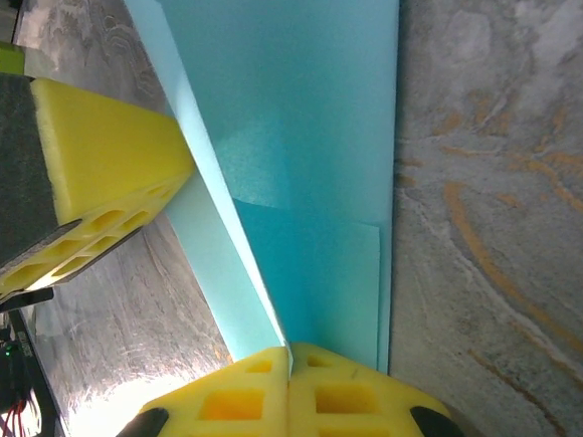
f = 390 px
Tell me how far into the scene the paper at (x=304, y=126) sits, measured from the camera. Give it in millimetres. Around 83 millimetres.
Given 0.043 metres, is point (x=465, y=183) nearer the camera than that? Nope
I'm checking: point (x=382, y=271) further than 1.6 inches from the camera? Yep
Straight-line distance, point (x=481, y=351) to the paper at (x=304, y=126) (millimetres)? Around 54 millimetres, point to point.
